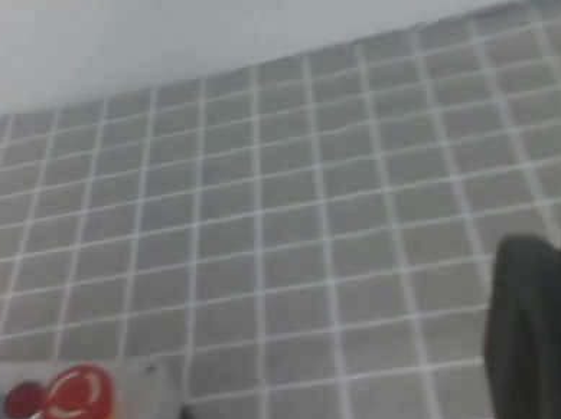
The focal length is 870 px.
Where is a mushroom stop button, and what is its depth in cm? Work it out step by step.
Location: (78, 396)
Edge pixels: (42, 401), (114, 401)
Size in the image = 114 - 42 = 72 px
Actual size ≈ 3.7 cm
Distance = focal length · actual size / size in the image = 870 · 3.7 / 72 = 44.7 cm
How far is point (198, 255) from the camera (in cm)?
61.8
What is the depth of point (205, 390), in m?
0.527
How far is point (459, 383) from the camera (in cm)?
48.5
